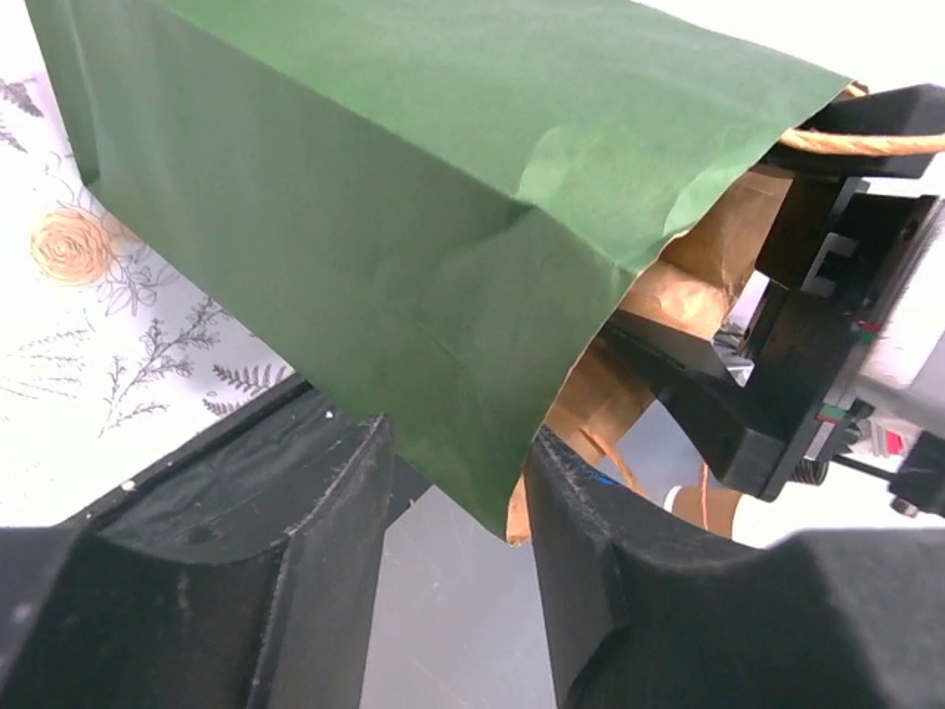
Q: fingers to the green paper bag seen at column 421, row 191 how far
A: 0.060 meters, roughly.
